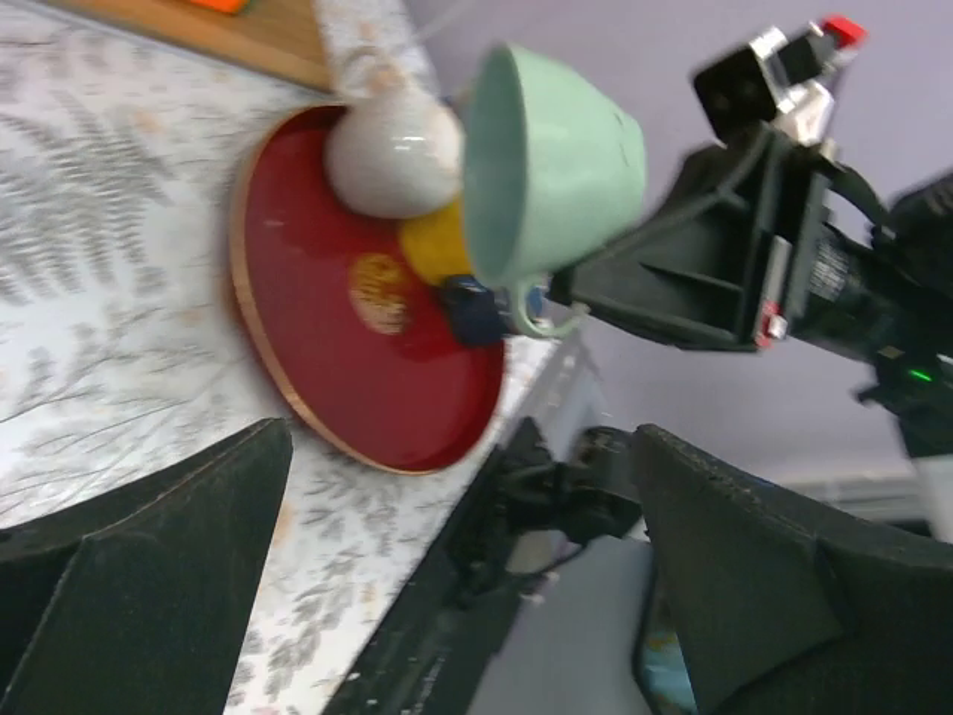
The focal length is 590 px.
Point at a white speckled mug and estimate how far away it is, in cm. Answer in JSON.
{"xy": [395, 148], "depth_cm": 41.8}
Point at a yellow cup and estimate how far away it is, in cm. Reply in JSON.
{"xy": [432, 239], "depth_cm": 50.0}
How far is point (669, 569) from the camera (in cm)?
12.2
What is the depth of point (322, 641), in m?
0.373
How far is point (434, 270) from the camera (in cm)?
51.8
